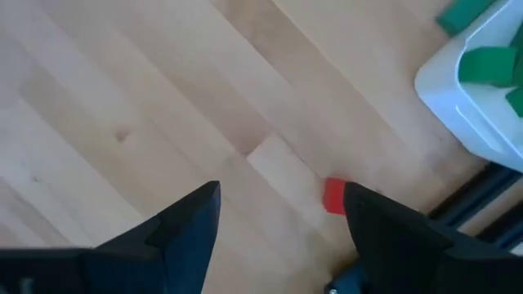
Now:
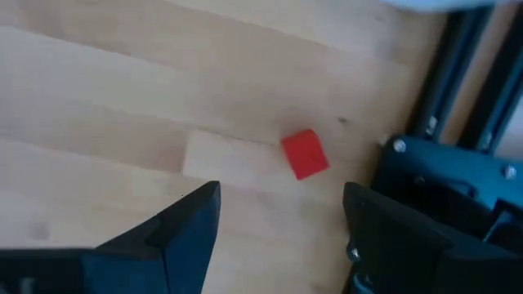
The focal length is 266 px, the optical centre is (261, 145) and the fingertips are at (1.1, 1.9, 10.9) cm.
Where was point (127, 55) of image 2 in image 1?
[265, 59]
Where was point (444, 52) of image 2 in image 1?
[473, 186]
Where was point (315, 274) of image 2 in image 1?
out of view
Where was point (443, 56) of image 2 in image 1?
[470, 189]
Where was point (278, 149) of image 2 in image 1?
[321, 182]
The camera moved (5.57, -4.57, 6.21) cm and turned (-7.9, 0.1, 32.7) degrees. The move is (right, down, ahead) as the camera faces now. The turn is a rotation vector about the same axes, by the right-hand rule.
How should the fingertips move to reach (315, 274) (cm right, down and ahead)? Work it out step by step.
Same point in image 1: out of view, so can't triangulate
Estimated depth ≈ 29.2 cm
Right of the camera ≈ 5.9 cm
Down from the camera ≈ 14.4 cm
From the fingertips = (right, down, depth) - fingertips = (5.9, 14.4, 29.2) - (1.1, 1.9, 10.9) = (4.8, 12.5, 18.3) cm
Would the fingertips close on that exact spot? no
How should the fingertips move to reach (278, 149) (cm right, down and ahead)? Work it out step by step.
Same point in image 1: (321, 182)
Lens distortion: small
Corrected for the turn = (321, 182) rotated by (7.9, -0.1, -32.7) degrees = (321, 109)
Disparity in x = 321 - 278 = 43 px
Pixels from centre = 321 - 261 = 60 px
Depth = (focal length × move right - pixels from centre × move ahead) / disparity = (266 × 5.57 - 60 × 6.21) / 43 = (1481.62 - 372.6) / 43 = 1109.02 / 43 = 25.8 cm
Right of the camera = (x - centre x) × depth / focal length = (278 - 261) × 25.8 / 266 = 1.6 cm
Down from the camera = (y - centre y) × depth / focal length = (149 - 145) × 25.8 / 266 = 0.4 cm
From the fingertips = (right, down, depth) - fingertips = (1.6, 0.4, 25.8) - (1.1, 1.9, 10.9) = (0.5, -1.5, 14.9) cm
Would the fingertips close on that exact spot? no
